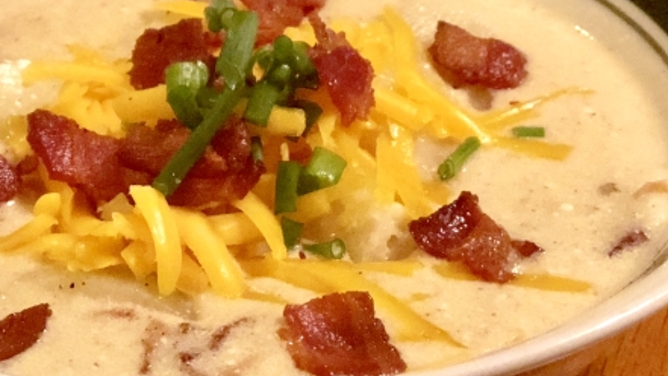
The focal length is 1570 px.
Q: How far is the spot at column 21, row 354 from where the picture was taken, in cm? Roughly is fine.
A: Roughly 24 centimetres.
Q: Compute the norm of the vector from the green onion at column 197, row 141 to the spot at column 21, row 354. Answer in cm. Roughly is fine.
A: Roughly 4 centimetres.
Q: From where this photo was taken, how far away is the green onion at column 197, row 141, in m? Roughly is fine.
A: Roughly 0.25 metres.
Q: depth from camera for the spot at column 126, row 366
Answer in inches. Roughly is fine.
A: Roughly 9 inches.
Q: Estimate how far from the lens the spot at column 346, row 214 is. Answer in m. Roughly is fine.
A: Roughly 0.26 metres.
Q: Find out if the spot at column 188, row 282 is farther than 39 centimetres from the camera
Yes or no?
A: No.
